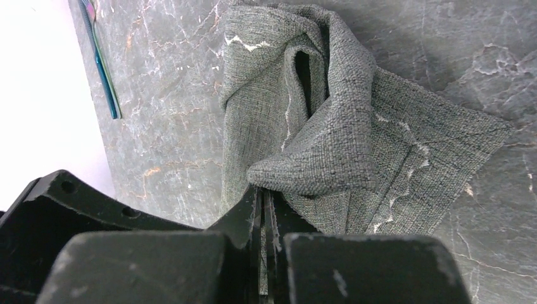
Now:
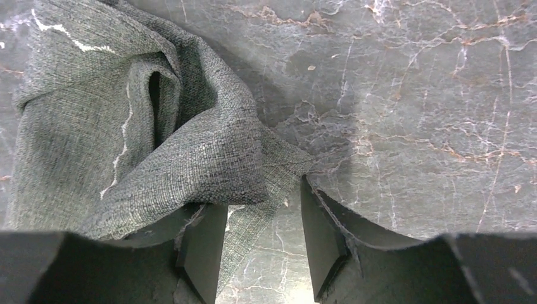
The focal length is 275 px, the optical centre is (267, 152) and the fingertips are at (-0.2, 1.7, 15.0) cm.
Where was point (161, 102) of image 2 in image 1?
[312, 84]
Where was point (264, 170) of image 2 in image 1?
[432, 146]
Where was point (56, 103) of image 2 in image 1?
[241, 100]
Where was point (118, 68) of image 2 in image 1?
[278, 61]
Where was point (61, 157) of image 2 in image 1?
[247, 144]
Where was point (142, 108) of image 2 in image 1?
[295, 91]
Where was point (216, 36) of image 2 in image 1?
[362, 3]
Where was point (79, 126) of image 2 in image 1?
[256, 118]
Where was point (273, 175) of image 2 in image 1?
[445, 153]
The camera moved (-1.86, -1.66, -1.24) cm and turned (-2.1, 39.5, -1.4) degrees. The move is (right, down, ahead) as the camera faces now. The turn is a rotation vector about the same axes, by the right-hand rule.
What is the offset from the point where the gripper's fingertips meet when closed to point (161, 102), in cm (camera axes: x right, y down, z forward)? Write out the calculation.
Match in image 1: (312, 84)
Lens distortion: small
Corrected for the turn = (312, 84) rotated by (2.1, -39.5, 1.4) degrees = (109, 61)
Parallax in x = 109 − 161 = -52 px
Pixels from centre = 109 − 267 = -158 px
Depth = (focal length × move right − pixels from centre × move ahead) ÷ parallax = (275 × (-1.86) − (-158) × (-1.24)) ÷ (-52) = (-511.5 − 195.92) ÷ (-52) = -707.42 ÷ (-52) = 13.6 cm
Right of the camera = (x − centre x) × depth ÷ focal length = (161 − 267) × 13.6 ÷ 275 = -5.2 cm
Down from the camera = (y − centre y) × depth ÷ focal length = (102 − 152) × 13.6 ÷ 275 = -2.5 cm
Offset = (right, down, depth) − fingertips = (-5.2, -2.5, 13.6) − (-0.2, 1.7, 15.0) = (-5.0, -4.2, -1.4) cm
If I closed now, would that point be between the fingertips? no
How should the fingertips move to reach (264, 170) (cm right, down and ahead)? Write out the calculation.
Match in image 1: (432, 146)
Lens distortion: small
Corrected for the turn = (432, 146) rotated by (2.1, -39.5, 1.4) degrees = (226, 138)
Parallax in x = 226 − 264 = -38 px
Pixels from centre = 226 − 267 = -41 px
Depth = (focal length × move right − pixels from centre × move ahead) ÷ parallax = (275 × (-1.86) − (-41) × (-1.24)) ÷ (-38) = (-511.5 − 50.84) ÷ (-38) = -562.34 ÷ (-38) = 14.8 cm
Right of the camera = (x − centre x) × depth ÷ focal length = (264 − 267) × 14.8 ÷ 275 = -0.2 cm
Down from the camera = (y − centre y) × depth ÷ focal length = (170 − 152) × 14.8 ÷ 275 = 1.0 cm
Offset = (right, down, depth) − fingertips = (-0.2, 1.0, 14.8) − (-0.2, 1.7, 15.0) = (0.0, -0.7, -0.2) cm
If I closed now, would that point be between the fingertips? yes
